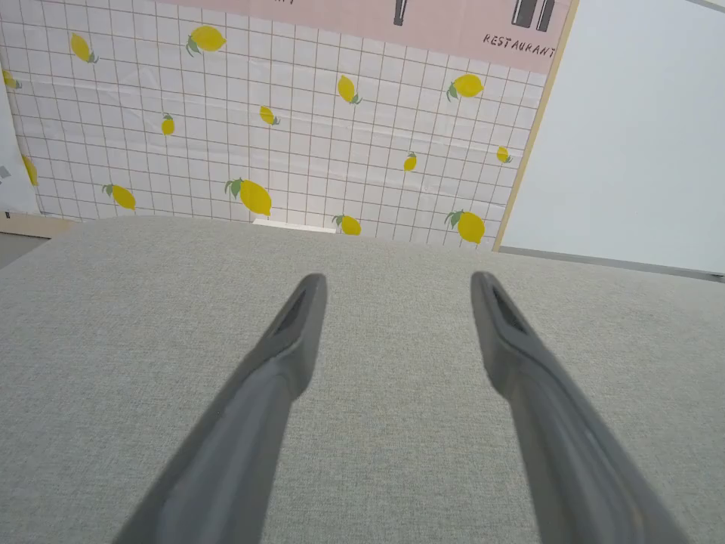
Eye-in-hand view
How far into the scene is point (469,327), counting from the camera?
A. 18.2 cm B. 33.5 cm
B. 33.5 cm
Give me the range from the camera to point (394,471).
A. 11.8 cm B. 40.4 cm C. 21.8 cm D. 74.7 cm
C. 21.8 cm
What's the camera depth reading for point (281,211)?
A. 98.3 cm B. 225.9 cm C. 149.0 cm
A. 98.3 cm
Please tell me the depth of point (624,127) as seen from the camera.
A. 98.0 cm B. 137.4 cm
A. 98.0 cm
